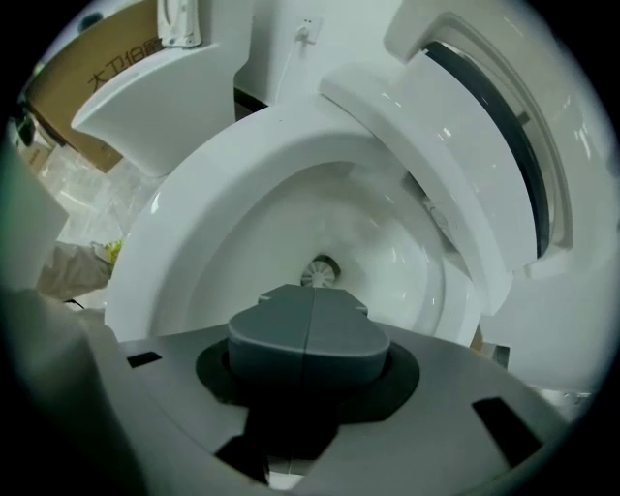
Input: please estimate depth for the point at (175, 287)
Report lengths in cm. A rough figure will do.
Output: Estimated at 7 cm.
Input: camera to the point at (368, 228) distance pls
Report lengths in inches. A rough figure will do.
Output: 10 in from the camera.
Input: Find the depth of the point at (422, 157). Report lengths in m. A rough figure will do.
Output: About 0.11 m from the camera.
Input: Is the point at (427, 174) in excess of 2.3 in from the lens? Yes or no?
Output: yes
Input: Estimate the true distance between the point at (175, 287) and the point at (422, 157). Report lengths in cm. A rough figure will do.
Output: Somewhere around 23 cm.
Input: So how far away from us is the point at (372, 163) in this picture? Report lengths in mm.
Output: Somewhere near 161 mm.
